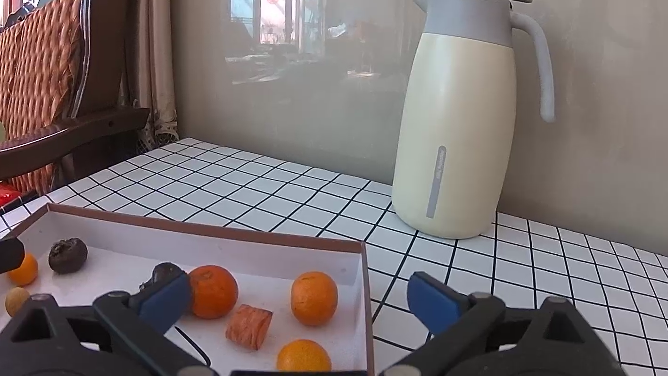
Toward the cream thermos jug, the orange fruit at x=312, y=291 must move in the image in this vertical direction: up.
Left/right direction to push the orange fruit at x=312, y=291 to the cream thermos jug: right.
